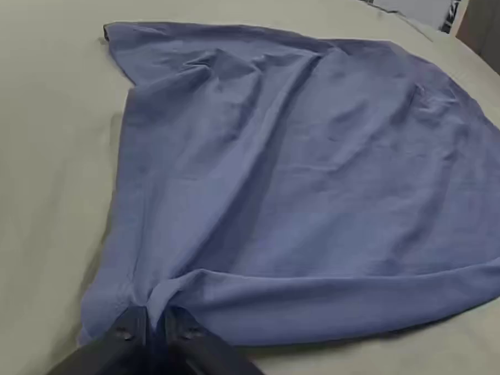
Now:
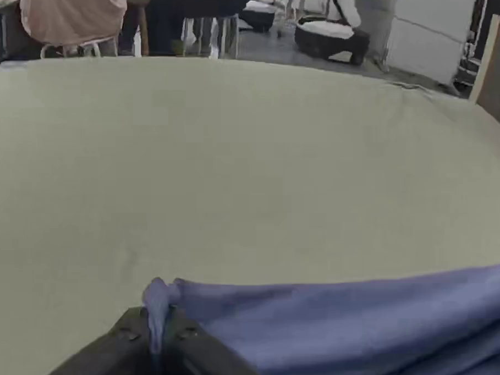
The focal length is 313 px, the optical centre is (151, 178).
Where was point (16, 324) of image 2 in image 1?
[0, 125]
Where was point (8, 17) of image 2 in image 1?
out of view
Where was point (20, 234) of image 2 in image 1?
[9, 69]
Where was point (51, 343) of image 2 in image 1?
[33, 134]
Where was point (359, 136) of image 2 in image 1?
[334, 26]
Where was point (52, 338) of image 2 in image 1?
[34, 130]
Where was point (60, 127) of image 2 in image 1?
[48, 6]
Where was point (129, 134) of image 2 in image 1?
[114, 8]
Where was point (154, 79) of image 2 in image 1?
out of view
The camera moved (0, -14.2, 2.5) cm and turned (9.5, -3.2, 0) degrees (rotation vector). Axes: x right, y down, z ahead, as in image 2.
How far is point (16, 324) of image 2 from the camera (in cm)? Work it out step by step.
Match in image 1: (0, 125)
Lens distortion: too large to triangulate
Depth by eye ≈ 25.9 cm
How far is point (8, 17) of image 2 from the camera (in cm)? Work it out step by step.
Match in image 1: out of view, so can't triangulate
Depth by eye ≈ 125.4 cm
